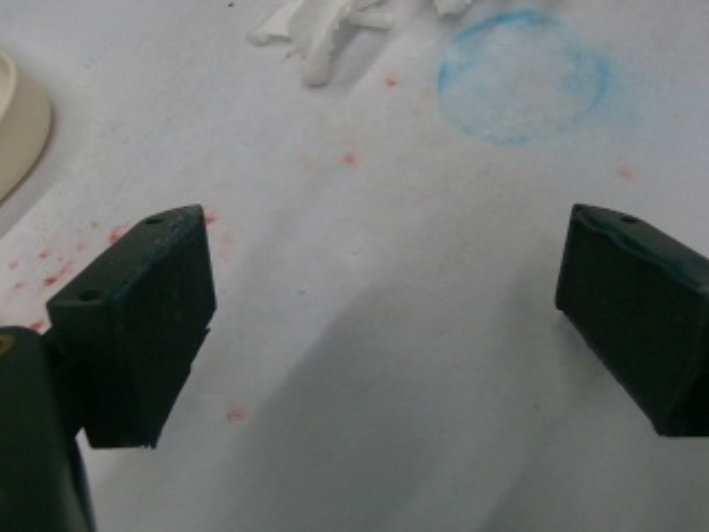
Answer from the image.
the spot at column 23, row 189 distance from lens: 0.173 m
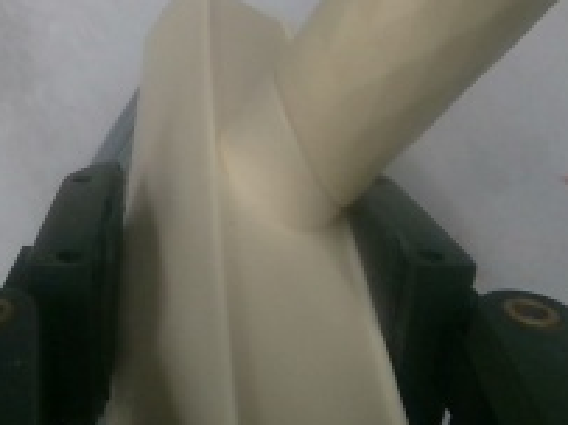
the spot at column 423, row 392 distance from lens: 0.086 m
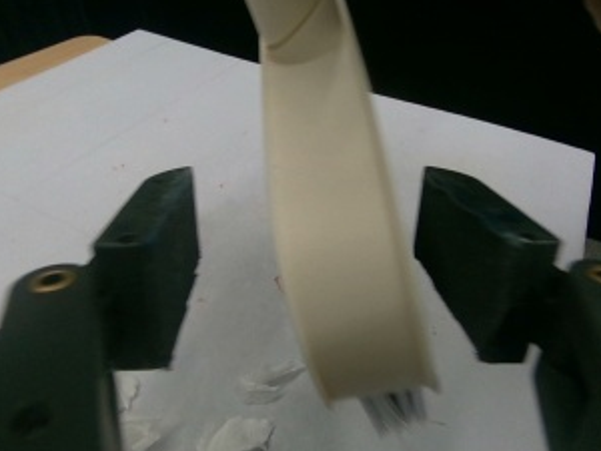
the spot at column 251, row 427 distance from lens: 0.187 m
